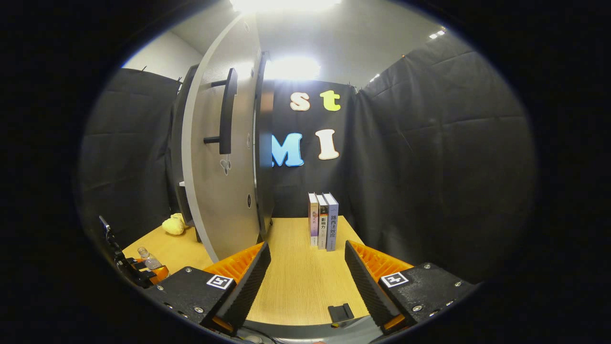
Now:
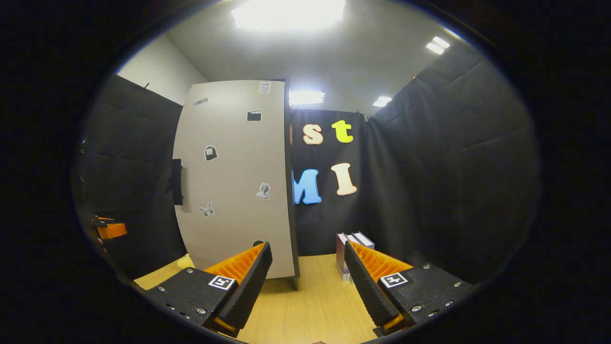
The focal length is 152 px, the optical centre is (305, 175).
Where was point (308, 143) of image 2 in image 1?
[294, 109]
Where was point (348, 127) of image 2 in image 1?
[336, 97]
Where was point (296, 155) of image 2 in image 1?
[281, 119]
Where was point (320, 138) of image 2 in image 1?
[306, 105]
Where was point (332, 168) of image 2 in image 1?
[316, 133]
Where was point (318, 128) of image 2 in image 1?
[305, 96]
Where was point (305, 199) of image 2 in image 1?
[288, 162]
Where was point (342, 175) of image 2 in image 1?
[325, 140]
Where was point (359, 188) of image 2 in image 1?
[341, 153]
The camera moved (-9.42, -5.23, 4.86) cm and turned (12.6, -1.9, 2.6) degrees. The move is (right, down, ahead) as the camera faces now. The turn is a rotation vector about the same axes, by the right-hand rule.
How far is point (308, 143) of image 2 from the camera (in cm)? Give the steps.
In image 1: (294, 109)
Lens distortion: too large to triangulate
Depth by eye ≈ 120.4 cm
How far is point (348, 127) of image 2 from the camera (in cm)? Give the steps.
In image 1: (336, 97)
Lens distortion: too large to triangulate
Depth by eye ≈ 130.9 cm
